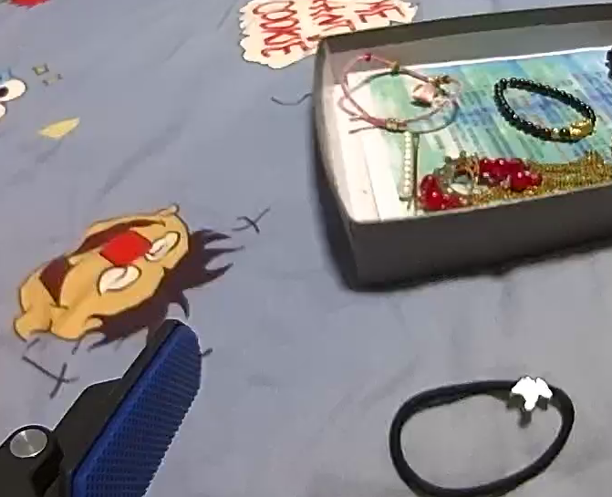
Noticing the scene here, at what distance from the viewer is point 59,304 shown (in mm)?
231

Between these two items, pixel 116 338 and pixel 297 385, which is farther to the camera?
pixel 116 338

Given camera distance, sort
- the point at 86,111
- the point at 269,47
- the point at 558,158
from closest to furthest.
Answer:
the point at 558,158 < the point at 86,111 < the point at 269,47

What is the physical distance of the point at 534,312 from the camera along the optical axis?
8.05 inches

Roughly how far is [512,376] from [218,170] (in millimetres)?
192

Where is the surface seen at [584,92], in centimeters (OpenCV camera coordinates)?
(17.3, -9.6, 31.1)

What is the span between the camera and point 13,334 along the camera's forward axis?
0.718 feet

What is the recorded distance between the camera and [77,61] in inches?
16.98

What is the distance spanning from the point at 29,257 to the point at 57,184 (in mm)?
63

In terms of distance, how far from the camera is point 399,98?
13.14 inches

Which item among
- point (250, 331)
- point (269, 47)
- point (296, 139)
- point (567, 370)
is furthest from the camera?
point (269, 47)

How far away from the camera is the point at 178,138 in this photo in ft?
1.103

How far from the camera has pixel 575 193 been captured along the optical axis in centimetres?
20.1

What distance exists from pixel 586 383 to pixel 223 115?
0.859 feet

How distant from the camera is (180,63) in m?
0.408

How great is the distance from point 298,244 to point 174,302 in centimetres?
6.3

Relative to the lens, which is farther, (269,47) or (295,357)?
(269,47)

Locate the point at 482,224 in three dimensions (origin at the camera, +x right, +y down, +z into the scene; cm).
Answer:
(6.8, -0.9, 21.0)

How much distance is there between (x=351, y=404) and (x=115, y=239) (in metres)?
0.150

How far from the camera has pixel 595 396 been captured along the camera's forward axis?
0.175 metres

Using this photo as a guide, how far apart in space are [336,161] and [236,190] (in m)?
0.054

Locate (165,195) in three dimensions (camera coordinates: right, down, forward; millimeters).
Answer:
(-77, -27, 298)

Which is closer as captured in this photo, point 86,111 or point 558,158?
point 558,158
